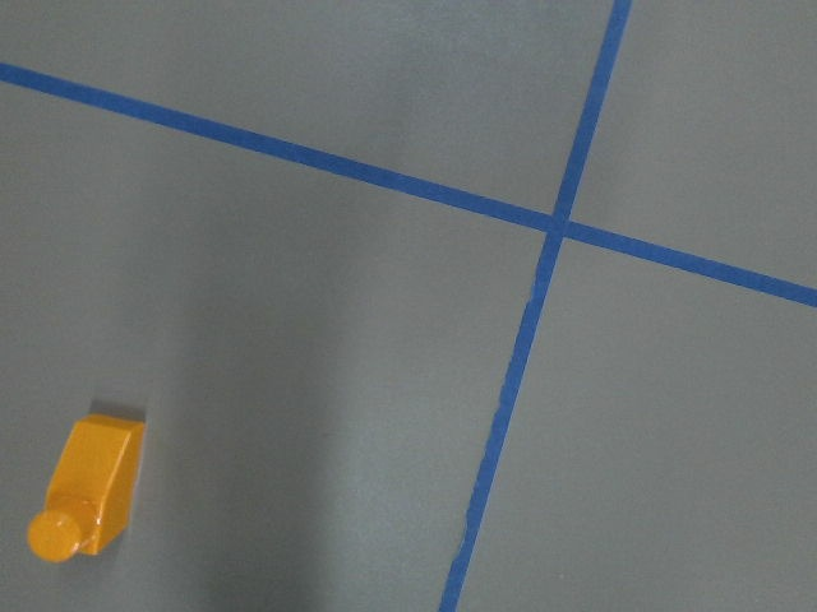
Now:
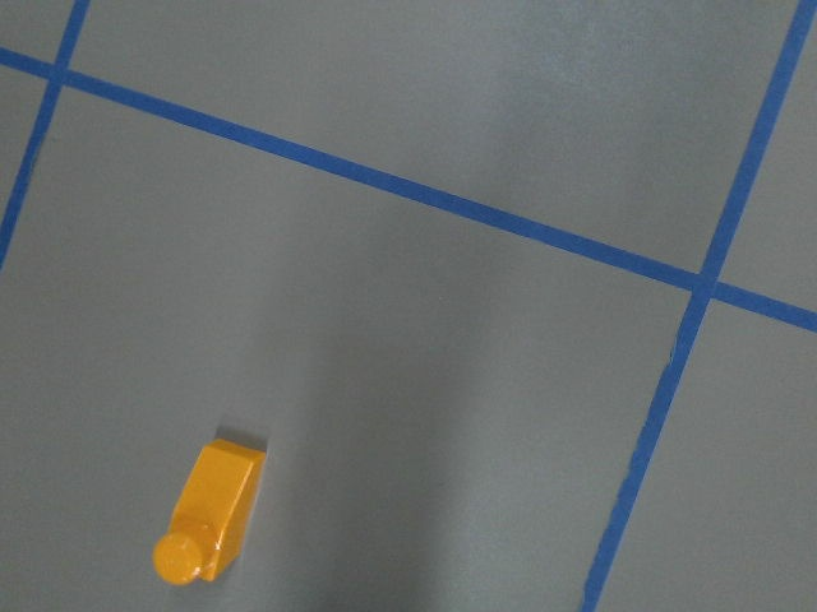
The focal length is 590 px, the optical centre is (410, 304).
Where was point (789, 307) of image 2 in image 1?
[633, 241]
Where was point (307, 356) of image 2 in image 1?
[178, 322]
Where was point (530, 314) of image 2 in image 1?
[398, 263]
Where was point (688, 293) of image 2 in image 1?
[543, 234]
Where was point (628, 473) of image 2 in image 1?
[499, 406]
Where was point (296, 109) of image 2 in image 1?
[144, 66]
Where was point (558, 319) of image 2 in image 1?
[425, 266]
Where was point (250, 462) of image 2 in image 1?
[127, 433]
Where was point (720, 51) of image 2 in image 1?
out of view
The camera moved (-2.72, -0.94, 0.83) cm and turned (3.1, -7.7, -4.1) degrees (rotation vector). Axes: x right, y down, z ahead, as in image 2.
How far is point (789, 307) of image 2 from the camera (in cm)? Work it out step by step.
In image 1: (633, 241)
Lens distortion: small
With the camera's turn undone = (633, 241) rotated by (-3.1, 7.7, 4.1) degrees = (731, 290)
Disparity in x = 731 - 789 = -58 px
Pixels from centre = 731 - 410 = 321 px
Depth = (focal length * move right - pixels from centre * move ahead) / disparity = (590 * (-2.72) - 321 * 0.83) / (-58) = (-1604.8 - 266.43) / (-58) = -1871.23 / (-58) = 32.3 cm
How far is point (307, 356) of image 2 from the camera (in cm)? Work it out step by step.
In image 1: (178, 322)
Lens distortion: small
With the camera's turn undone = (178, 322) rotated by (-3.1, 7.7, 4.1) degrees = (263, 339)
Disparity in x = 263 - 307 = -44 px
Pixels from centre = 263 - 410 = -147 px
Depth = (focal length * move right - pixels from centre * move ahead) / disparity = (590 * (-2.72) - (-147) * 0.83) / (-44) = (-1604.8 - (-122.01)) / (-44) = -1482.79 / (-44) = 33.7 cm
